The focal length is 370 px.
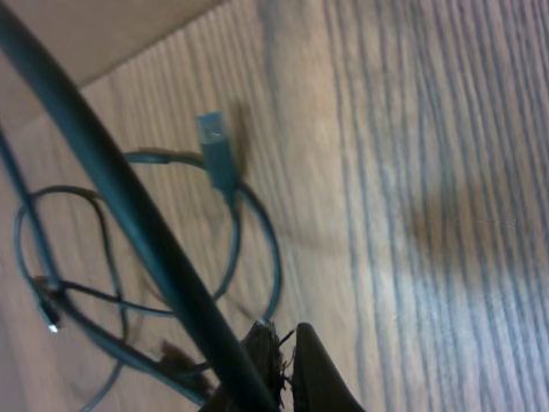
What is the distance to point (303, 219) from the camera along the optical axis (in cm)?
18.9

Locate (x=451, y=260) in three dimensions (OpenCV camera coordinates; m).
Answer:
(0.075, 0.023, 0.154)

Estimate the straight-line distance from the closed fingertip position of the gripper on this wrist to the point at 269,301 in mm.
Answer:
115

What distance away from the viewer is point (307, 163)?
18.4cm

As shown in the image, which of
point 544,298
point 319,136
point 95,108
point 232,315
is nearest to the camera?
point 544,298

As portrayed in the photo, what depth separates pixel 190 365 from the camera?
0.252m

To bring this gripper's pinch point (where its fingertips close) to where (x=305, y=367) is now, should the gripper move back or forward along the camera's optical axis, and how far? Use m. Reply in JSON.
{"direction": "back", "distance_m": 0.027}

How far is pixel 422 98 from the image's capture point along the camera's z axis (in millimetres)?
151

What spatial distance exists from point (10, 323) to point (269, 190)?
353 mm

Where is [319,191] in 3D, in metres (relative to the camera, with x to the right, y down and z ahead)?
(0.023, -0.007, 0.182)

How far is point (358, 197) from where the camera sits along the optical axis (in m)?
0.172

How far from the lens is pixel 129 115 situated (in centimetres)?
24.9

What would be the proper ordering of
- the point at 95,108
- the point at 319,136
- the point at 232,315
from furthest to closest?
the point at 95,108
the point at 232,315
the point at 319,136

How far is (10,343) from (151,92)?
33.3 centimetres

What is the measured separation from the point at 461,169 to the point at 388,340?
86 millimetres

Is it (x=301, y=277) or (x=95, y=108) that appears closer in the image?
(x=301, y=277)

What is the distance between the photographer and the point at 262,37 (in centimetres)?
18.8

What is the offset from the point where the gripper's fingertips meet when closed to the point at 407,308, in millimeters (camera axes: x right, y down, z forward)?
(57, 12, 72)

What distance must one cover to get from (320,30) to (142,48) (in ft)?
0.397

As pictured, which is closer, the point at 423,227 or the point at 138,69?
the point at 423,227

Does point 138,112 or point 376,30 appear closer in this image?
point 376,30

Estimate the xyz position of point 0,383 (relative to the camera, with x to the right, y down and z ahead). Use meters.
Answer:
(-0.278, 0.181, 0.389)

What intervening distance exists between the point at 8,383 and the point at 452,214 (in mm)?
462

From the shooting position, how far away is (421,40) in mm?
148

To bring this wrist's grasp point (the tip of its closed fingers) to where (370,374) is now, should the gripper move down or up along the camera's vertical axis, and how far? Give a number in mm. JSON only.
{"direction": "down", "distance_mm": 49}

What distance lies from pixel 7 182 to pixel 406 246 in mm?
361

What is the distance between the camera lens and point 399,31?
5.99 inches
